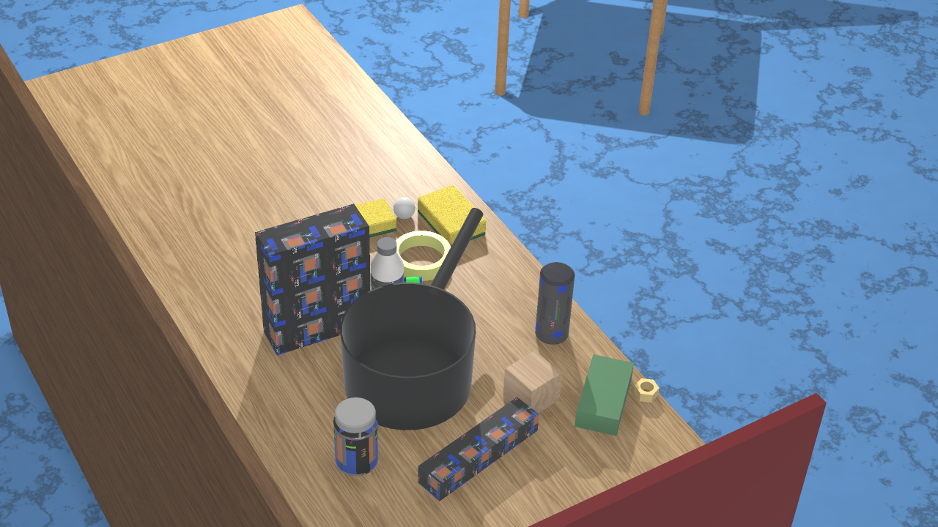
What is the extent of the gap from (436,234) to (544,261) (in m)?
0.962

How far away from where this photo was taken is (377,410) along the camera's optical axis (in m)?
2.170

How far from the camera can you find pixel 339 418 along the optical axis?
205.5 centimetres

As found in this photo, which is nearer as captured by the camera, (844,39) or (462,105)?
(462,105)

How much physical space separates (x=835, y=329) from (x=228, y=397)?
1573 millimetres

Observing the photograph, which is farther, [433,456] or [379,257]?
[379,257]

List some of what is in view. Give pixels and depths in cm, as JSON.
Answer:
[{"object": "sponge", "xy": [448, 213], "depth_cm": 250.4}]

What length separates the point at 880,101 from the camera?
3921 mm

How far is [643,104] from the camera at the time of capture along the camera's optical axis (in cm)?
382.2

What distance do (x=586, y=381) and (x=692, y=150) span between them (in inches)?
64.26

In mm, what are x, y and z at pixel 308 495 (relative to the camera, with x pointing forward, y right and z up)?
(2090, -227, -328)

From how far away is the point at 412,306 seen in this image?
7.487 ft

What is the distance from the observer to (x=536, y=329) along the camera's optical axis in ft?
7.638

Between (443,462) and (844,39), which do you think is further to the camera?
(844,39)

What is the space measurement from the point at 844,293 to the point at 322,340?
150.4 cm

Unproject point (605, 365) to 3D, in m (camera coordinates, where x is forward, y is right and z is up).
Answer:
(2.248, 0.207, -0.155)

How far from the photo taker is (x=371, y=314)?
2.266 meters

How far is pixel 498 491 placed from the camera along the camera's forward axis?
82.91 inches
